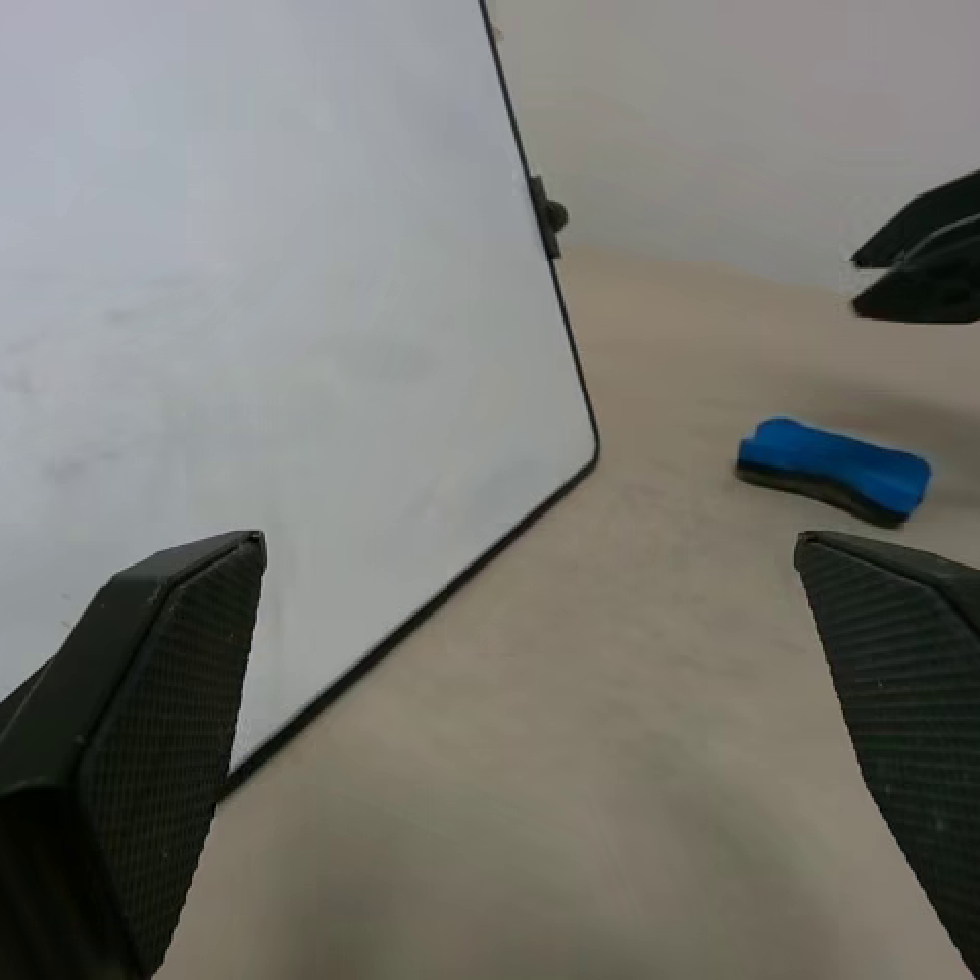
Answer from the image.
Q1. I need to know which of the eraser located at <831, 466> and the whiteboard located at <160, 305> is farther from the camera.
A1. The eraser is farther.

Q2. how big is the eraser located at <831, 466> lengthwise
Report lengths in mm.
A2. Estimated 71 millimetres.

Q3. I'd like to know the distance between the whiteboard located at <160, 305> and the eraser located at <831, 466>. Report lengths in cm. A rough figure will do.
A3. I'd say 26 centimetres.

